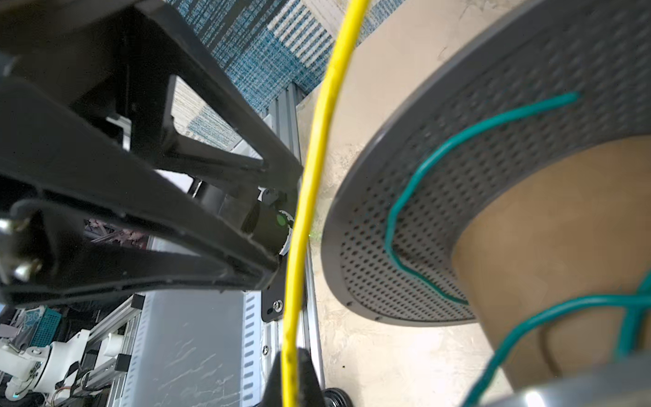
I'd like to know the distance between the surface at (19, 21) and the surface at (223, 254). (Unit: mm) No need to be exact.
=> 76
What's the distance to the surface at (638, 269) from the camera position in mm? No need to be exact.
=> 94
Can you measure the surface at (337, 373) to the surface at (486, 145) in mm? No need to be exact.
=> 259
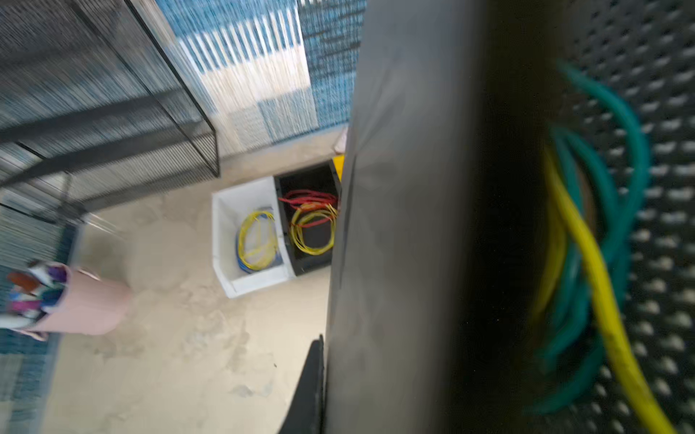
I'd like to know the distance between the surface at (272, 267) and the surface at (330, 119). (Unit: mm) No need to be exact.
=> 389
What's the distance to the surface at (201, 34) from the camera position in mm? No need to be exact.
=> 424
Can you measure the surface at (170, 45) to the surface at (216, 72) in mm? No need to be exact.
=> 80
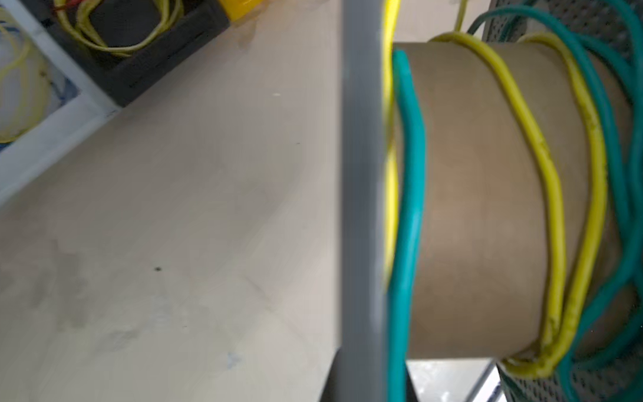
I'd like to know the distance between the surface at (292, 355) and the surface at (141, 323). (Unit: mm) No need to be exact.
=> 128
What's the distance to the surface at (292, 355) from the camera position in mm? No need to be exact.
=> 366
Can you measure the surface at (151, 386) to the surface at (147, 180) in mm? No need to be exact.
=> 160
